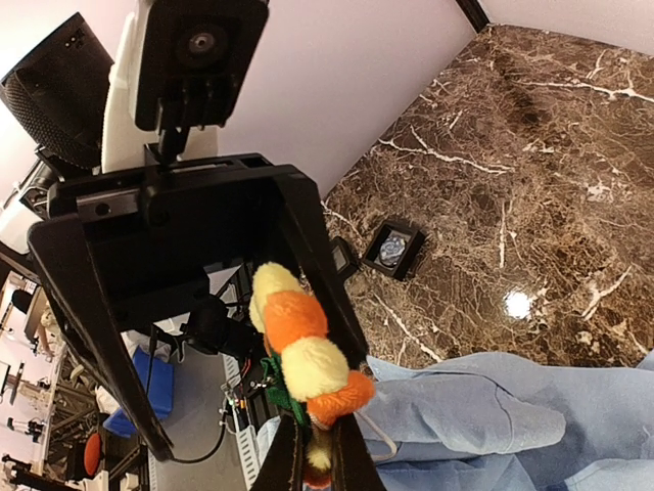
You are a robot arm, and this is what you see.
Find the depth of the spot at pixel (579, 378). Around 23.1 centimetres
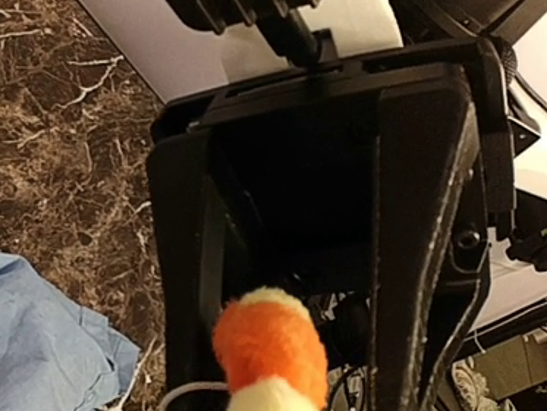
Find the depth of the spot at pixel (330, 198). Around 13.8 centimetres
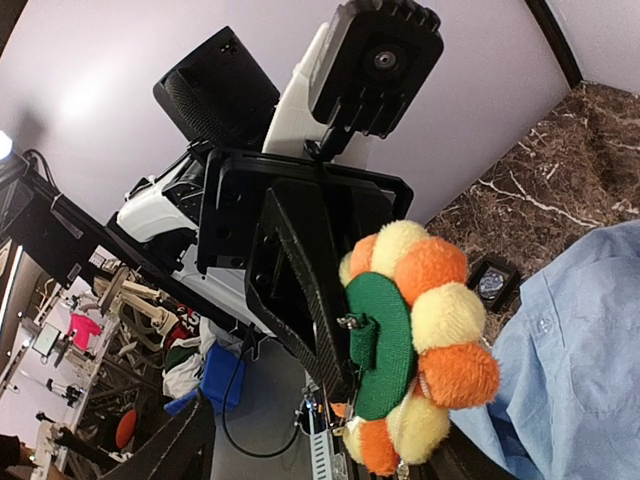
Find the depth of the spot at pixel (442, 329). Around 6.7 centimetres
